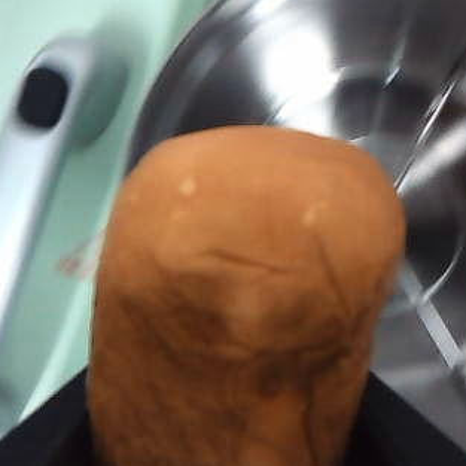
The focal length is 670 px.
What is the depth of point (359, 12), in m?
0.209
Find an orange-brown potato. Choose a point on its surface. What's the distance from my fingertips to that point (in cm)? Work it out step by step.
Where the fingertips would meet: at (219, 382), depth ≈ 12.3 cm
Orange-brown potato: at (253, 246), depth ≈ 8.7 cm
Forward = object depth − fingertip depth = 8.7 − 12.3 = -3.6 cm
Right of the fingertips ≈ 0.4 cm
Down from the fingertips ≈ -2.6 cm
Straight-line distance = √(forward² + right² + down²) = √((-3.6)² + 0.4² + (-2.6)²) = 4.5 cm
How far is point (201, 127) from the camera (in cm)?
21.1
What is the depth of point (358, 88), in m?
0.231
